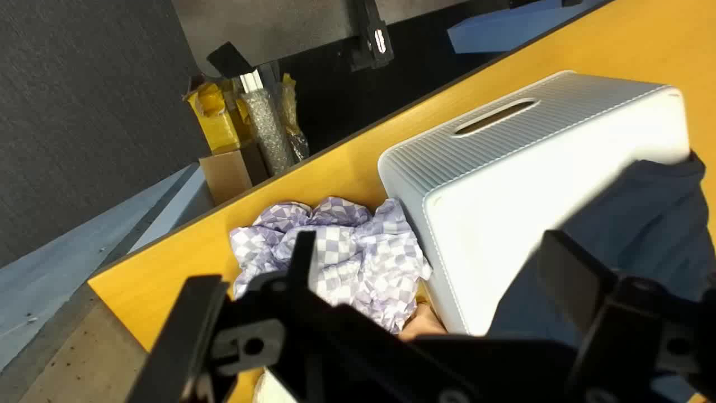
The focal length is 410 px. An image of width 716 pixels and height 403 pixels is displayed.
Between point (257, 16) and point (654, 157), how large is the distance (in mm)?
415

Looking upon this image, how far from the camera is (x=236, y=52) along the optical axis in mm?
378

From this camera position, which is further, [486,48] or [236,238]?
[486,48]

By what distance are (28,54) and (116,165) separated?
35.3 centimetres

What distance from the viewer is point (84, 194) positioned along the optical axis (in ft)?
4.029

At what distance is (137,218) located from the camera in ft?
2.706

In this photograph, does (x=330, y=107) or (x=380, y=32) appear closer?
(x=380, y=32)

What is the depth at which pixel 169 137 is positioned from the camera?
1.220 meters

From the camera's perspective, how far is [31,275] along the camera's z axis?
0.775 metres

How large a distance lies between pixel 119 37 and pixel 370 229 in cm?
104.5

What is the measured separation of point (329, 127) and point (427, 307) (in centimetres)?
81.1

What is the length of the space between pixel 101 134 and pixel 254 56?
3.375ft

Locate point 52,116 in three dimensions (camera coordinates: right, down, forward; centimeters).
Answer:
(-85.5, -24.0, 115.1)

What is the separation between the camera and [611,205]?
1.404 feet

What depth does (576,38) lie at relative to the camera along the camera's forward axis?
529 millimetres

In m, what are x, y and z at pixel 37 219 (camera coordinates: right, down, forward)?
(-0.958, 0.052, 1.228)

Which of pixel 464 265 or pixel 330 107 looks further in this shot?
pixel 330 107

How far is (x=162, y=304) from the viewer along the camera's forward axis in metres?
0.555

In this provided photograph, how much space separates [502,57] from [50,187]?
4.234 feet

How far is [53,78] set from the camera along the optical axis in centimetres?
112.4

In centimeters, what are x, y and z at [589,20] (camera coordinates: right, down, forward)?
(29.6, -23.2, 52.5)

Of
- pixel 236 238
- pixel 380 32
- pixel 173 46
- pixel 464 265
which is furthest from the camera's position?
pixel 173 46

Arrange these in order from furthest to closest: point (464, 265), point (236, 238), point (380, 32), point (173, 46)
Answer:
point (173, 46), point (236, 238), point (464, 265), point (380, 32)
